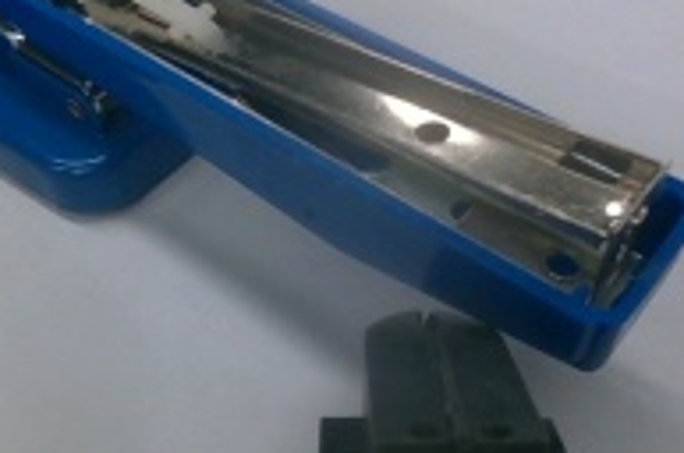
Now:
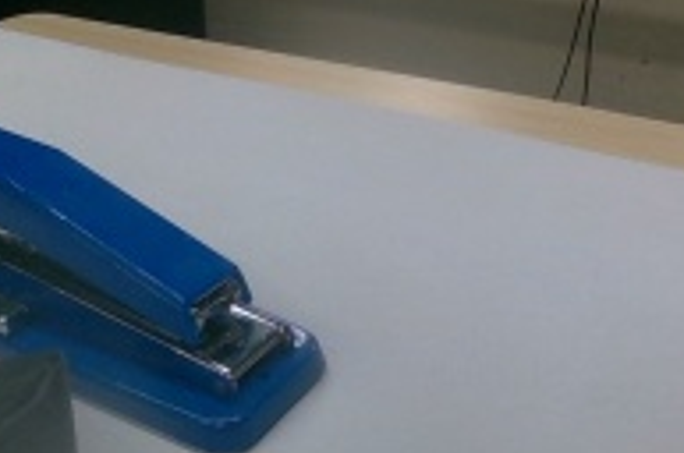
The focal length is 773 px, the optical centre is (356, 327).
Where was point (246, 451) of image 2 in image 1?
[114, 214]
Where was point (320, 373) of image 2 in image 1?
hidden
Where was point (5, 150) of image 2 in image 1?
out of view
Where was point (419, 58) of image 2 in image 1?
out of view
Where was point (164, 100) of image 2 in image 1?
out of view
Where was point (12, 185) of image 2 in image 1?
out of view
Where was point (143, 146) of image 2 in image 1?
out of view
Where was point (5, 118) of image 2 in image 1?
out of view
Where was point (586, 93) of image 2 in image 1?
out of view
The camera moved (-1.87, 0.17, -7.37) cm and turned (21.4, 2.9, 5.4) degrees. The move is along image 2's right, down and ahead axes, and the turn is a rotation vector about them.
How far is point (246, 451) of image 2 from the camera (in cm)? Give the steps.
In image 1: (114, 214)
Lens distortion: small
With the camera's turn undone = (114, 214) rotated by (-21.4, -2.9, -5.4) degrees = (68, 533)
Shift in x = 68 - 246 = -178 px
Pixels from centre = 68 - 356 = -288 px
Depth = (focal length * move right - pixels from centre * move ahead) / shift = (773 * (-1.87) - (-288) * (-7.37)) / (-178) = (-1445.51 - 2122.56) / (-178) = -3568.07 / (-178) = 20.0 cm
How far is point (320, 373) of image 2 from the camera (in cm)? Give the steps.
In image 1: hidden, so can't triangulate
Depth by eye: about 22.8 cm
